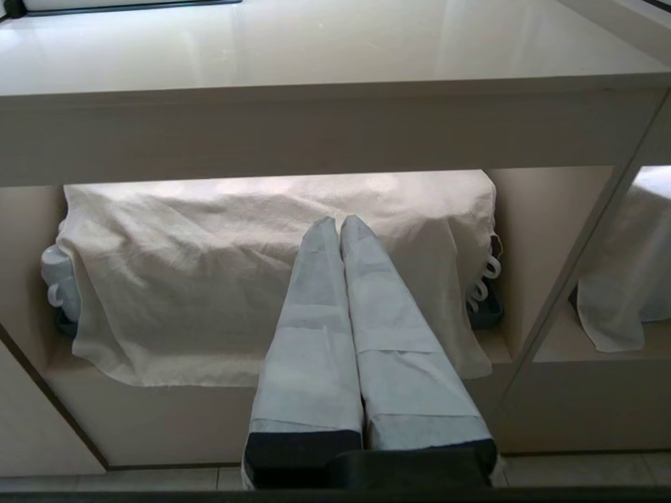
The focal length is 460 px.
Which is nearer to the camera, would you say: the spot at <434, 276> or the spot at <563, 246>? The spot at <563, 246>, I think.
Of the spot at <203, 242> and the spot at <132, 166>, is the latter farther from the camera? Nope.
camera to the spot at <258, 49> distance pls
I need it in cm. 48.8 centimetres or so.
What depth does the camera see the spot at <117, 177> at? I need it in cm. That's 47.3 centimetres.
